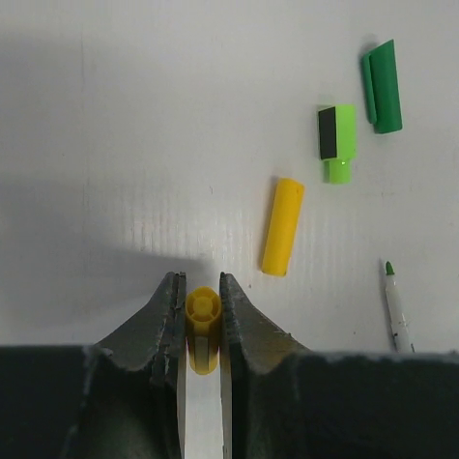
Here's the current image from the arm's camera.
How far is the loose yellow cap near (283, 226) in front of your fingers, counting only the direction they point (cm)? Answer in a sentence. Only counting the approach direction, the loose yellow cap near (283, 226) is forward of the fingertip plane by 2.3 cm.
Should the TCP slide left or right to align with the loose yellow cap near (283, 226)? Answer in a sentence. To grasp the loose yellow cap near (283, 226), the jaws have to slide right.
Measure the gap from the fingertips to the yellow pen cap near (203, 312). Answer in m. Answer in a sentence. From the end effector fingertips to the yellow pen cap near (203, 312) it is 0.037 m.
